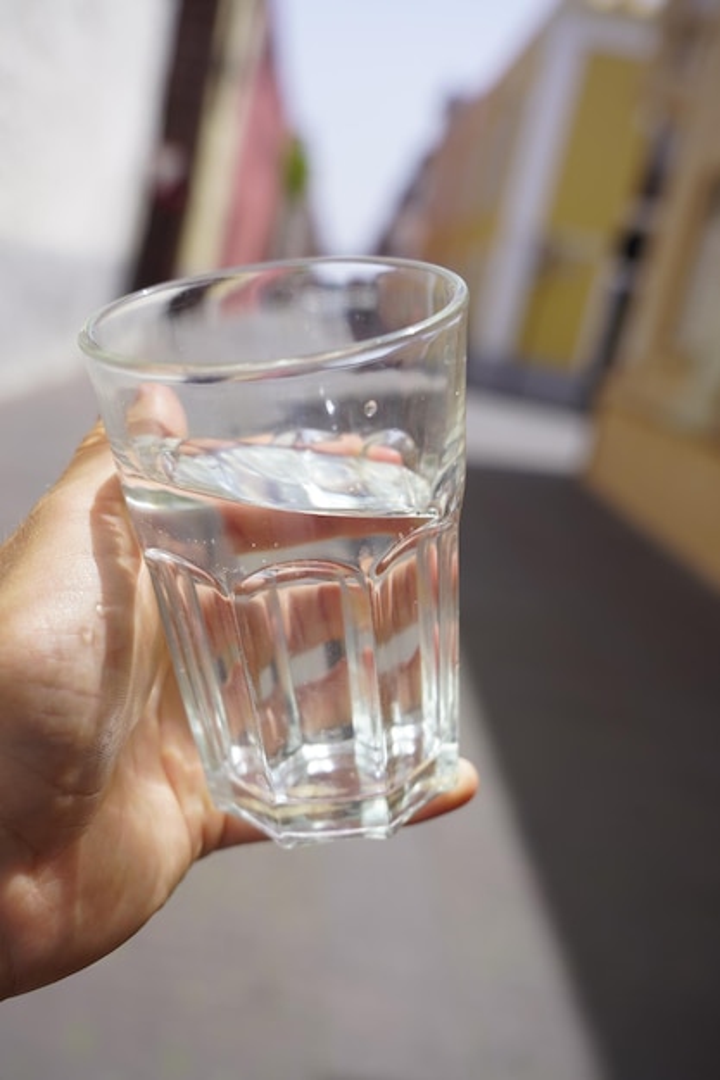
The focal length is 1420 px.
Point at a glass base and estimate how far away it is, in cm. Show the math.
Position in the image: (337, 806)
Edge pixels: (220, 808), (454, 784)
Apparent size = sqrt((454 - 220)^2 + (808 - 784)^2) = 235 px
Actual size: about 6.0 cm
Depth = focal length * actual size / apparent size = 1420 * 6.0 / 235 = 36.3 cm
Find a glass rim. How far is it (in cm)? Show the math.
Position in the image: (285, 363)
Edge pixels: (78, 342), (465, 297)
Apparent size = sqrt((465 - 78)^2 + (342 - 297)^2) = 390 px
Actual size: about 8.1 cm
Depth = focal length * actual size / apparent size = 1420 * 8.1 / 390 = 29.5 cm
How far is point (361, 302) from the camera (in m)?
0.360
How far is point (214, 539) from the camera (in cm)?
32.2
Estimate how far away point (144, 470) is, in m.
0.317
